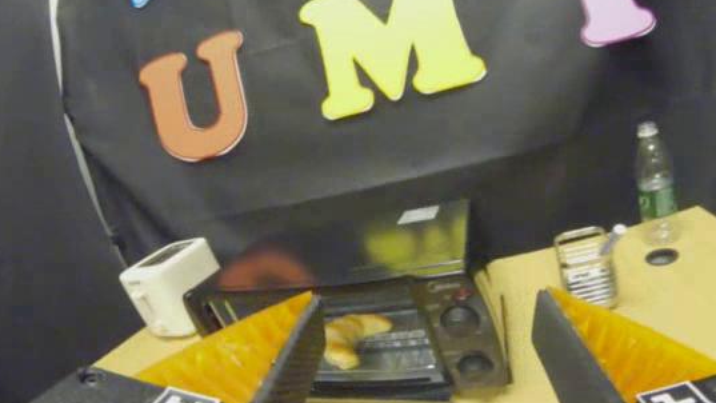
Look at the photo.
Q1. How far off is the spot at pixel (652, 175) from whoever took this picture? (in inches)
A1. The spot at pixel (652, 175) sits 20.4 in from the camera.

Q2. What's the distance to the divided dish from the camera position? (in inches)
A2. There isn't a divided dish in this view.

